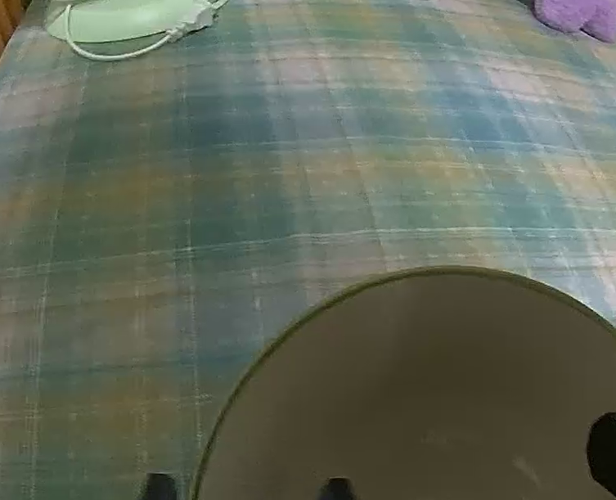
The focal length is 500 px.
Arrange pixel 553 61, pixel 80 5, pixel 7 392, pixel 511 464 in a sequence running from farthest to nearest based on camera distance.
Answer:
1. pixel 553 61
2. pixel 80 5
3. pixel 7 392
4. pixel 511 464

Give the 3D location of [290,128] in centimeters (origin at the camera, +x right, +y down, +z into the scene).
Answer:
(-1.0, -7.5, 30.4)

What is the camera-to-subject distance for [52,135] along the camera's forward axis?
0.29 m

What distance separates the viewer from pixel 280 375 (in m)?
0.12

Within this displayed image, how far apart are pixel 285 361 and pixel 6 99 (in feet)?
1.09

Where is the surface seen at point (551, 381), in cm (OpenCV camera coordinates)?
(7.0, 3.4, 12.8)

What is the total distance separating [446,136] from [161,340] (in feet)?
0.71

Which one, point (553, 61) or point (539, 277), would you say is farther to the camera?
point (553, 61)

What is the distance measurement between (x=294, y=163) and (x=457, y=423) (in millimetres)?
183

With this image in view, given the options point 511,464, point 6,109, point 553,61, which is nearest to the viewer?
point 511,464

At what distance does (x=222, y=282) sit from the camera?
0.23 meters

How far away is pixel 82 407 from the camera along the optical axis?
0.19 meters

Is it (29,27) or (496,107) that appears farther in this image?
(29,27)

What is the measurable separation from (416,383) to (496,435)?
0.03 m

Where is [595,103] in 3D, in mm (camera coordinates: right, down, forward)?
(248, -138, 373)

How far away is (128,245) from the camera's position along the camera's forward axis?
0.801ft

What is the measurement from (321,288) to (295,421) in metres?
0.12

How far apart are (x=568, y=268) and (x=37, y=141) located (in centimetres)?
33.2

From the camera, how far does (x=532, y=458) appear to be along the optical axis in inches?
5.32

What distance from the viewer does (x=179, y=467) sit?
18.2cm

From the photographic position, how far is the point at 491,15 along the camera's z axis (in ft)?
1.45

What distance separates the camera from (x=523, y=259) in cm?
26.0

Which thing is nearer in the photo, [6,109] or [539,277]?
[539,277]
